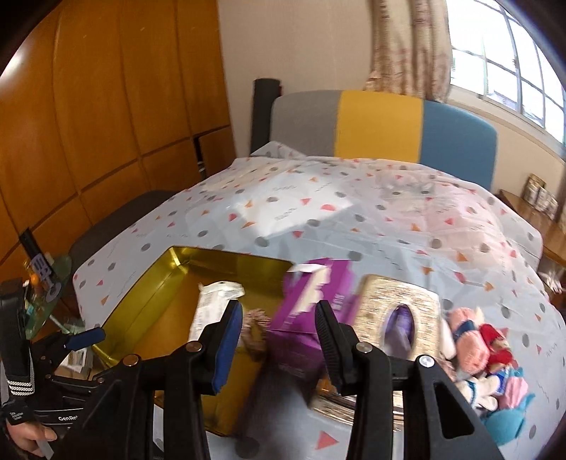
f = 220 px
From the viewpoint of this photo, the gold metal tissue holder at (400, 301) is 215 millimetres away.
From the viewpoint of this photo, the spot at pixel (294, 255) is 442 millimetres away.
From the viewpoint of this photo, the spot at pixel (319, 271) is 224 millimetres away.
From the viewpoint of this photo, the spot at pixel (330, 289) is 199 millimetres away.
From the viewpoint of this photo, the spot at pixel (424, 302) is 210 millimetres away.
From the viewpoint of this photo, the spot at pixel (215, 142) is 1333 millimetres away.
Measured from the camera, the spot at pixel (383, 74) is 719 millimetres away.
